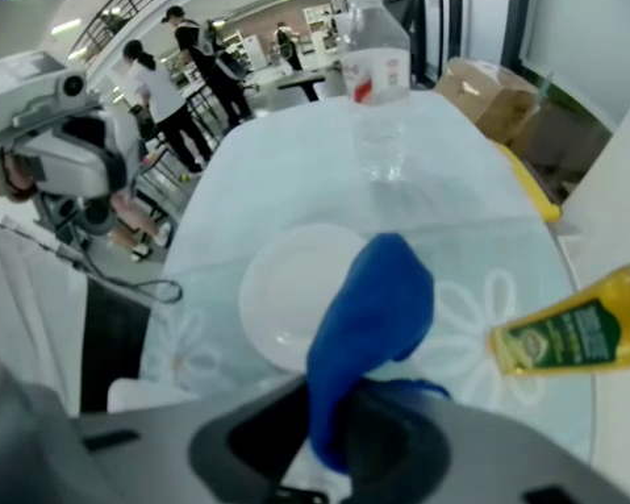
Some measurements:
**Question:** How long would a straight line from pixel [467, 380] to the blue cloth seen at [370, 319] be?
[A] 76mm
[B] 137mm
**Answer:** B

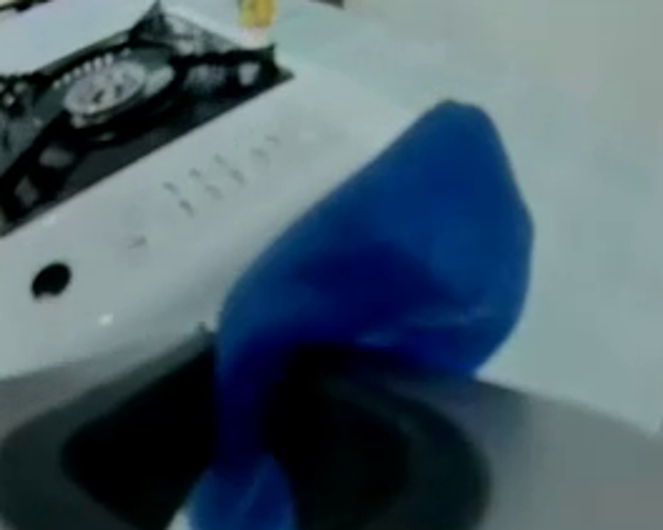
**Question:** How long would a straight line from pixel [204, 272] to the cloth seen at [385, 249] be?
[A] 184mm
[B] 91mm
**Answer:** B

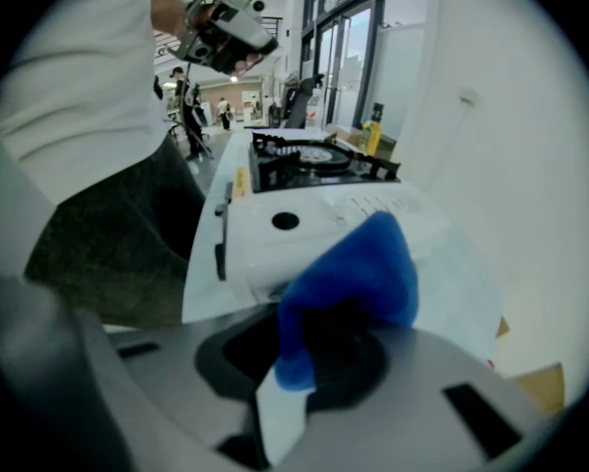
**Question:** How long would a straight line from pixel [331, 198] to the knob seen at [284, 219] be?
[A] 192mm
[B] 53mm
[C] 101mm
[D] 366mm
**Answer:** B

